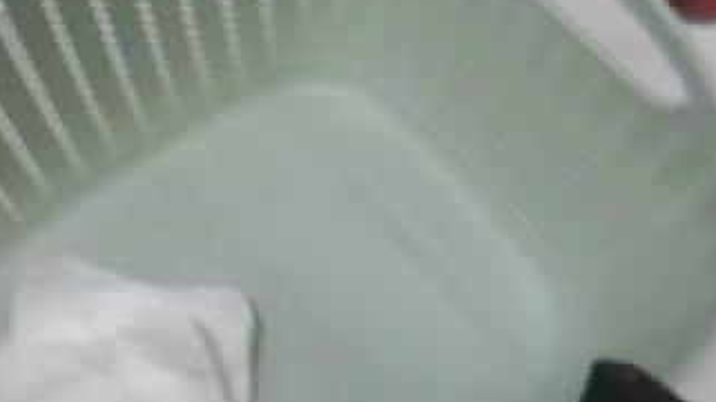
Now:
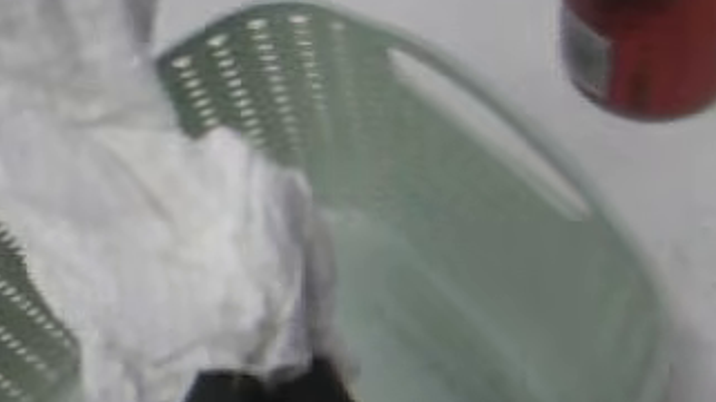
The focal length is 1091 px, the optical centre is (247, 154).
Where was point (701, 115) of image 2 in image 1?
out of view
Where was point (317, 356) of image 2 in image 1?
on the gripper
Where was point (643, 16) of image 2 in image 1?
out of view
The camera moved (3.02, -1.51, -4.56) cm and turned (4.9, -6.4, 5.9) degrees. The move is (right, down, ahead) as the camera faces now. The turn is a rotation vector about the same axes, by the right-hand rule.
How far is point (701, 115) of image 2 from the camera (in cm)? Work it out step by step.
Match in image 1: out of view, so can't triangulate
Estimated depth ≈ 35.1 cm
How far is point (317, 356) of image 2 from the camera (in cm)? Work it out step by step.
Match in image 1: it moves with the camera, so can't triangulate
Estimated depth ≈ 11.9 cm
